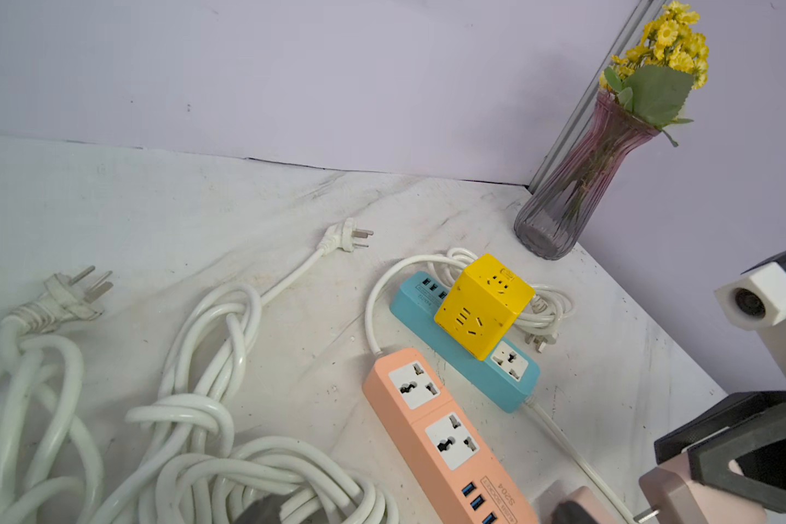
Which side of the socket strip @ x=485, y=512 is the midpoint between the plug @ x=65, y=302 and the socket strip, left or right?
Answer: Left.
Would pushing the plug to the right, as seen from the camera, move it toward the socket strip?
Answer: Yes.
